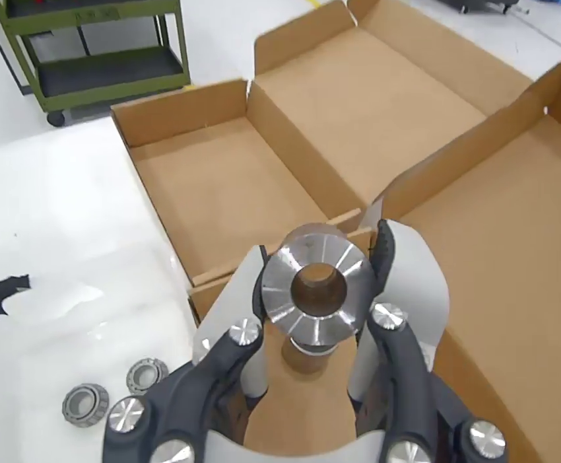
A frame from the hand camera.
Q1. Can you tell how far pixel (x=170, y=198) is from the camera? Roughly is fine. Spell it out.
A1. forty-five centimetres

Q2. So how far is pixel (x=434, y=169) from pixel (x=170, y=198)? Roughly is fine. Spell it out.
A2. thirty-four centimetres

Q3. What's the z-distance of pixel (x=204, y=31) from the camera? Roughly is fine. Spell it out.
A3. two hundred five centimetres

